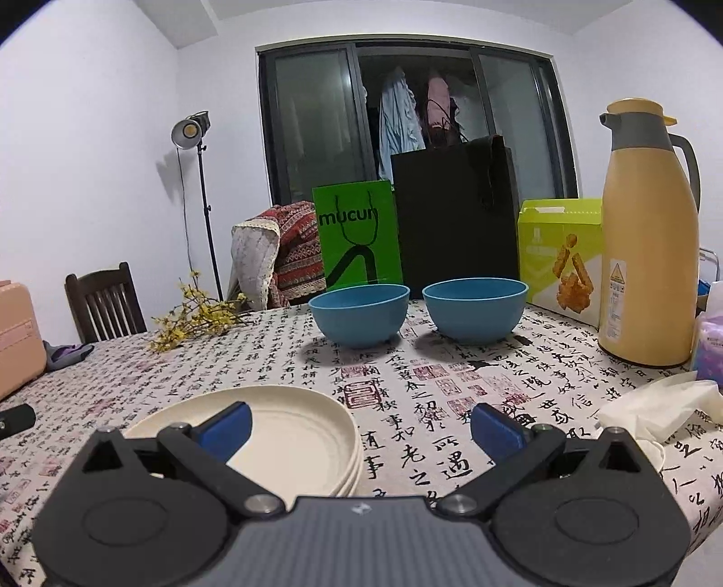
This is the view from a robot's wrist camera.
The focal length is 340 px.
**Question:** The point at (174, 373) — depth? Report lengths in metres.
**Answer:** 0.482 metres.

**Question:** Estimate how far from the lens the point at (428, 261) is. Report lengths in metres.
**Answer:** 0.711 metres.

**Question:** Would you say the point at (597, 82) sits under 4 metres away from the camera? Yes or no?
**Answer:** Yes.

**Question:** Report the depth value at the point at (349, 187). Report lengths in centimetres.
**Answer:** 69.3 centimetres.

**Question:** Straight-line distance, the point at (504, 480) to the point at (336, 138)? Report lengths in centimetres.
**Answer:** 240.8 centimetres.

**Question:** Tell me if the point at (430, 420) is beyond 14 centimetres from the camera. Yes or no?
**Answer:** Yes.

